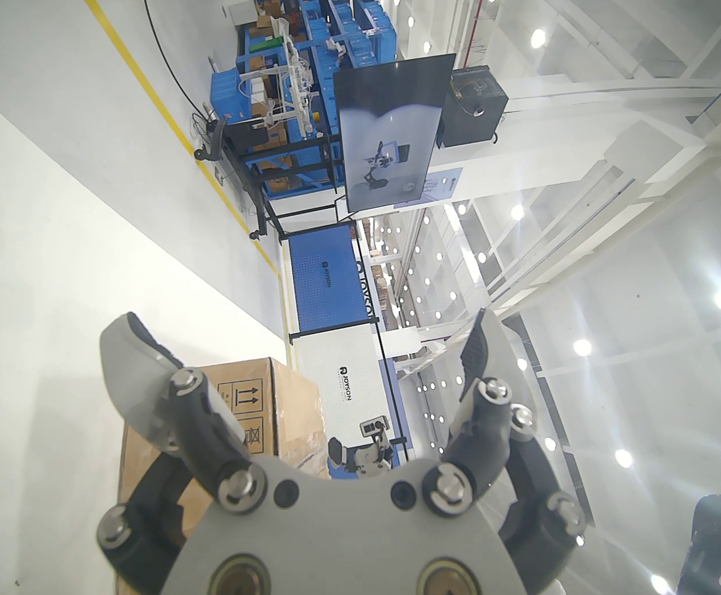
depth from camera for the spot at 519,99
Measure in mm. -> Looks like 3242 millimetres.
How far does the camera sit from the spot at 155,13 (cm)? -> Approximately 148.6 centimetres.
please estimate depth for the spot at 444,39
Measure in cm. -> That's 449.0 centimetres.
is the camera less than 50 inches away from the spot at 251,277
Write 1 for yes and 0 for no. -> 0
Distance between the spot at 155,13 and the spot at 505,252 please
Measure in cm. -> Roughly 560.3 centimetres.
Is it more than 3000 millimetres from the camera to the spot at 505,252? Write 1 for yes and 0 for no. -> 1
